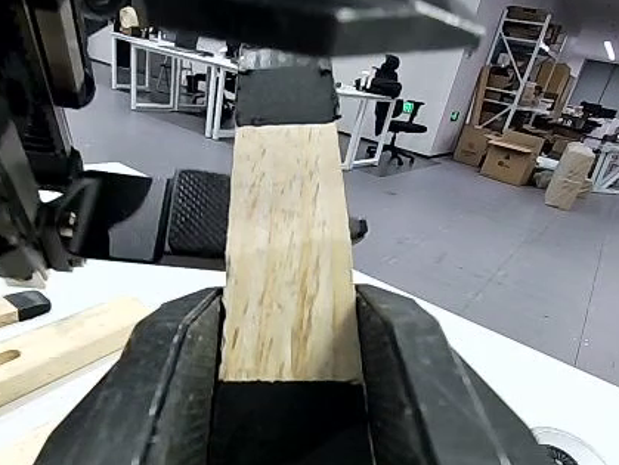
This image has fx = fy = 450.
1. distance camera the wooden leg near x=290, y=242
9.9 centimetres, roughly.
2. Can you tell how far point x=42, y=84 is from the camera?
11.6 centimetres from the camera.
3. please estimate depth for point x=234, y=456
Roughly 7.4 centimetres from the viewpoint.
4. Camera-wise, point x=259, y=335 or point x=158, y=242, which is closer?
It looks like point x=259, y=335 is nearer.
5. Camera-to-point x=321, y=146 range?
11.3 centimetres, roughly.
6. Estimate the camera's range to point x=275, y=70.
Its depth is about 12.8 centimetres.
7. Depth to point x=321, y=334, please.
Somewhere near 8.7 centimetres.
